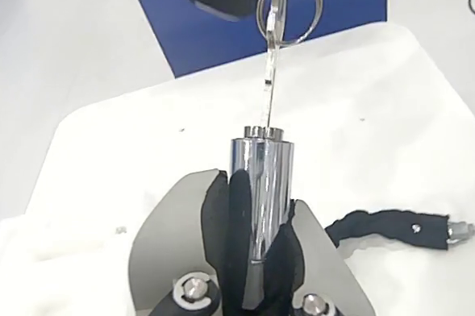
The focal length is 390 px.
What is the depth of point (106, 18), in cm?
239.2
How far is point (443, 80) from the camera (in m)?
0.489
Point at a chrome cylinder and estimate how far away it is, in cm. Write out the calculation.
Location: (262, 152)
Edges: (253, 307), (263, 127)
Size in pixels = √((263 - 253)² + (307 - 127)²) = 180 px
Actual size ≈ 5.4 cm
Depth = focal length · actual size / size in pixels = 390 · 5.4 / 180 = 11.7 cm
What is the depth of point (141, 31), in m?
2.142
